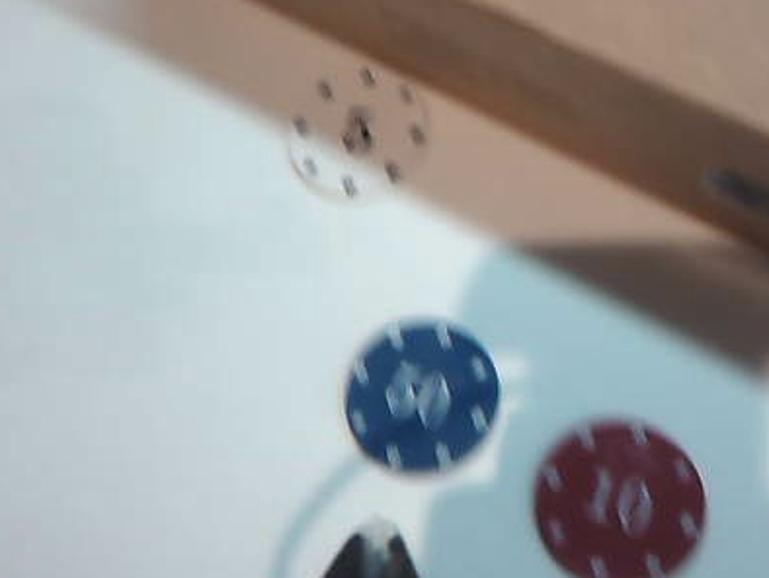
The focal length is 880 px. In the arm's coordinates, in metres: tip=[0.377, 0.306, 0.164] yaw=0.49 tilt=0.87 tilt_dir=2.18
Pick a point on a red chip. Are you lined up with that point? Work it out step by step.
Red chip: pixel (617, 493)
Where the gripper would land if it went straight down: (497, 508)
Gap right in the image ≈ 0.028 m
Gap up in the image ≈ 0.004 m
Image right, in the arm's axes = (cos(yaw), sin(yaw)) = (cos(0.49), sin(0.49)) = (0.882, 0.471)
Image up, in the arm's axes = (-sin(yaw), cos(yaw)) = (-0.471, 0.882)
Move = gap right * image right + gap up * image up = 0.028 * (0.882, 0.471) + 0.004 * (-0.471, 0.882) = (0.023, 0.017) m
Goal = tip + move = (0.377, 0.306) + (0.023, 0.017) = (0.400, 0.323) m
Length of the move = sqrt(0.023^2 + 0.017^2) = 0.029 m
Lined up (within 0.02 m)? 0.029 >= 0.02, so no
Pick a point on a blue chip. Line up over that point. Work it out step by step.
Blue chip: pixel (422, 389)
Where the gripper would land if it went straight down: (497, 508)
Gap right in the image ≈ -0.019 m
Gap up in the image ≈ 0.027 m
Image right, in the arm's axes = (cos(yaw), sin(yaw)) = (cos(0.49), sin(0.49)) = (0.882, 0.471)
Image up, in the arm's axes = (-sin(yaw), cos(yaw)) = (-0.471, 0.882)
Move = gap right * image right + gap up * image up = -0.019 * (0.882, 0.471) + 0.027 * (-0.471, 0.882) = (-0.029, 0.015) m
Goal = tip + move = (0.377, 0.306) + (-0.029, 0.015) = (0.348, 0.321) m
Length of the move = sqrt((-0.029)^2 + 0.015^2) = 0.033 m
Lined up already (within 0.02 m)? 0.033 >= 0.02, so no
